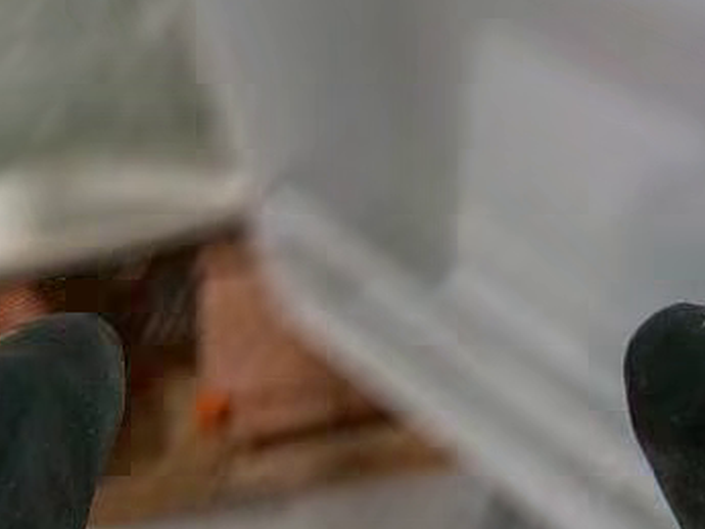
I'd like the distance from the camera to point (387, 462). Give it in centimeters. 83.1 cm
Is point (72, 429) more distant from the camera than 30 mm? Yes
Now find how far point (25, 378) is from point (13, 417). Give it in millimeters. 7 mm
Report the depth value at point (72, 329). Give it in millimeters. 92 mm
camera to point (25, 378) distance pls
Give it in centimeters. 7.4 cm
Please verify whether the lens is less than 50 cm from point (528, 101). Yes
